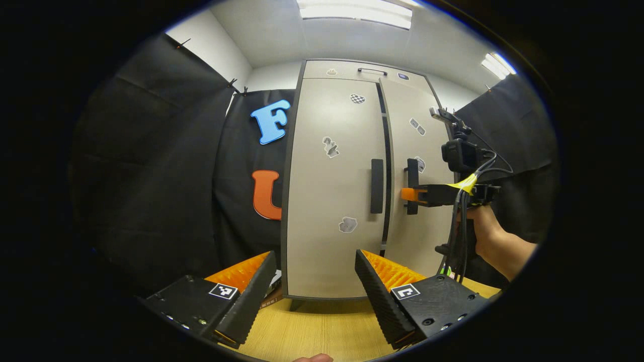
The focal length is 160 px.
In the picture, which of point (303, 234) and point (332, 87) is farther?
point (332, 87)

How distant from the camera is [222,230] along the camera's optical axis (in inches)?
30.11

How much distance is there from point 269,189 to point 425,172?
723mm

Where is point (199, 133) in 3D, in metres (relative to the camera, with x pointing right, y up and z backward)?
(-0.600, 0.279, -0.594)

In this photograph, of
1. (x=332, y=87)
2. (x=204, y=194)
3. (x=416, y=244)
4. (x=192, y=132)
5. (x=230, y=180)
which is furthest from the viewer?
(x=230, y=180)

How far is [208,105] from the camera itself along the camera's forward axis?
0.604 metres

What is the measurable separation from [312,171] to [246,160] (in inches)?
24.34

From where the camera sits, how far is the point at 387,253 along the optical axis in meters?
0.337

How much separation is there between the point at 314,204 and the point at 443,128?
476mm

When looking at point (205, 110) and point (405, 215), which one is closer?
point (405, 215)

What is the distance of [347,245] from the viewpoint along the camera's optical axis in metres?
0.359

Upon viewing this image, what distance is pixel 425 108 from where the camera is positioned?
0.381 meters

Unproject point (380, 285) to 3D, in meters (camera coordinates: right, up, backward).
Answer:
(0.037, -0.073, -0.077)

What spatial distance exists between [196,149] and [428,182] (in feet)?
3.057

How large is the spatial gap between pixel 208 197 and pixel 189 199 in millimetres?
130

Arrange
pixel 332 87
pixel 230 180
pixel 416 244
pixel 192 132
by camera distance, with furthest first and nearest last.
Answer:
1. pixel 230 180
2. pixel 192 132
3. pixel 332 87
4. pixel 416 244

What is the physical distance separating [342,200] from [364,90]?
14.83 inches

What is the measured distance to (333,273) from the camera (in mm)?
352

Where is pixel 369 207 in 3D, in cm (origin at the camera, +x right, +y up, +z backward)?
(11.3, -6.4, -36.6)

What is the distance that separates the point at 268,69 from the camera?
1.383 m

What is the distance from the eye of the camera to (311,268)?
0.354 metres

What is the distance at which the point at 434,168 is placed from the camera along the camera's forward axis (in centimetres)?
36.1
